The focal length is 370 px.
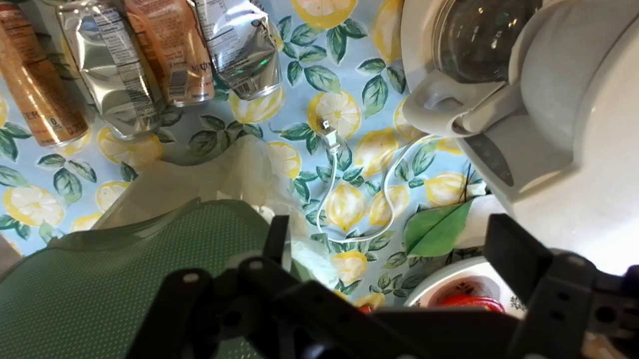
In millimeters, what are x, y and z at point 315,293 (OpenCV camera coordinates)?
(-2, 29, 93)

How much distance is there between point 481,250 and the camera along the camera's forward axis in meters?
0.68

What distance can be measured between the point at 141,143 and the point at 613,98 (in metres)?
0.52

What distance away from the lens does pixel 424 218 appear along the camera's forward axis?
0.63m

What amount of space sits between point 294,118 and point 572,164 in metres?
0.36

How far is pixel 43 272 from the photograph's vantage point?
0.27m

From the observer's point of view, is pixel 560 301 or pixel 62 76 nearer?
pixel 560 301

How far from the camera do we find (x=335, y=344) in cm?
7.8

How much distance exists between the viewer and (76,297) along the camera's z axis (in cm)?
24.0

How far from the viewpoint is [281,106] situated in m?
0.51

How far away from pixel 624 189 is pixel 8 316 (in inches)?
16.20

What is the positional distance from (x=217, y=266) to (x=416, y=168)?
414mm

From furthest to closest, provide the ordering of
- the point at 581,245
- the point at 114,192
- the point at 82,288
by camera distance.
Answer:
the point at 114,192
the point at 581,245
the point at 82,288

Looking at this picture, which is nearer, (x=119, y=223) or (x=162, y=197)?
(x=119, y=223)

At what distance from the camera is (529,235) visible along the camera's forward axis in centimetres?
13.2

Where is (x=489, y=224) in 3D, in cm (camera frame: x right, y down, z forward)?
(7.2, 1.8, 15.7)

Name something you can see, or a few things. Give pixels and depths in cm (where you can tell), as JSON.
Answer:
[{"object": "white cord", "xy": [321, 207]}, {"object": "green lid", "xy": [150, 279], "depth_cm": 23.8}, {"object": "white bowl", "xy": [434, 284], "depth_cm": 64.9}]

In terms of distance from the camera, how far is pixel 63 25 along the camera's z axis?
38.3 cm
